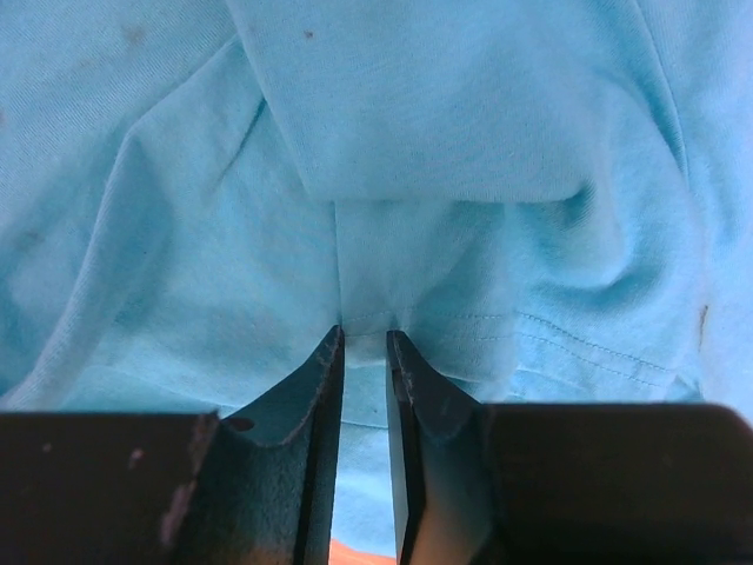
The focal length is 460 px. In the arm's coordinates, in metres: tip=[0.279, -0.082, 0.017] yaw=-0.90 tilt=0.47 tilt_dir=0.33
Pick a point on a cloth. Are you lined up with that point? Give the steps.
Cloth: at (508, 181)
Where the gripper would land: (367, 341)
Gap right in the picture ≈ 0.035 m
Gap up in the picture ≈ 0.054 m
Picture right, in the arm's axes = (cos(yaw), sin(yaw)) = (cos(-0.90), sin(-0.90)) = (0.622, -0.783)
Picture up, in the arm's axes = (-sin(yaw), cos(yaw)) = (0.783, 0.622)
Move = gap right × picture right + gap up × picture up = 0.035 × (0.622, -0.783) + 0.054 × (0.783, 0.622) = (0.064, 0.006) m
New position = tip + move = (0.279, -0.082) + (0.064, 0.006) = (0.343, -0.076) m
Length of the move = √(0.064² + 0.006²) = 0.064 m
Lined up (within 0.02 m)? 0.064 ≥ 0.02, so no
